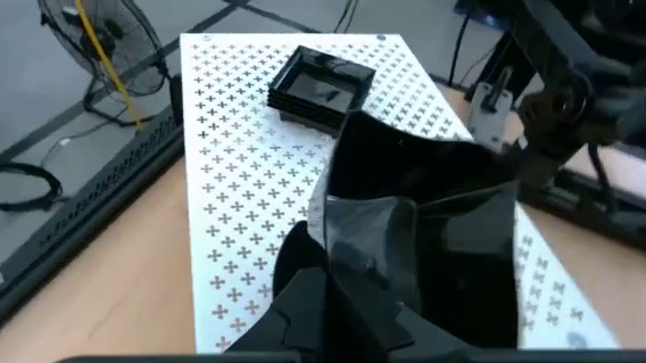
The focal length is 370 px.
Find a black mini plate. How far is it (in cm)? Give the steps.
Pixel: (321, 83)
Opposite edges: (275, 77), (362, 104)
Size in pixels = √((362 - 275)² + (104 - 77)²) = 91 px
True size ≈ 6.3 cm
Distance = focal length · true size / size in pixels = 370 · 6.3 / 91 = 25.6 cm
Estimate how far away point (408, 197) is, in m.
0.145
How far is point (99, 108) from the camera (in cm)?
169.6
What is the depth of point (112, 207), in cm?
35.8
